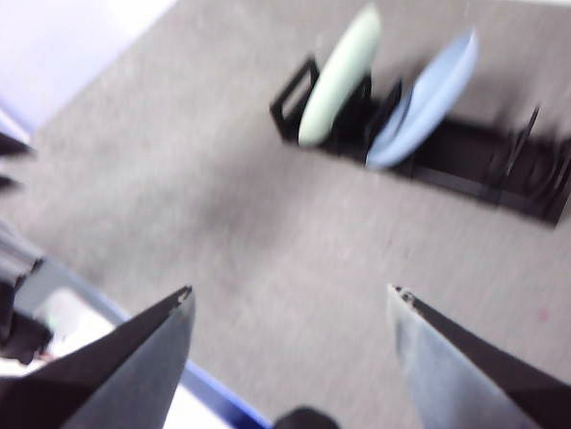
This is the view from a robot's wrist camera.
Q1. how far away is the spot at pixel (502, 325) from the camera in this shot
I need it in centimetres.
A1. 46.6 centimetres

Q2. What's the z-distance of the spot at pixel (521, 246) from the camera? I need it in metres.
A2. 0.504 metres

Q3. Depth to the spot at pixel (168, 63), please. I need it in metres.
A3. 0.888 metres

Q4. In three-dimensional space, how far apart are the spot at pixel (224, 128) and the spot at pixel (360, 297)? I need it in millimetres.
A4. 384 millimetres

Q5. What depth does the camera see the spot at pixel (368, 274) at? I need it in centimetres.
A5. 53.9 centimetres

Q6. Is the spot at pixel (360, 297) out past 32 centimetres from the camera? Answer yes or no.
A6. Yes

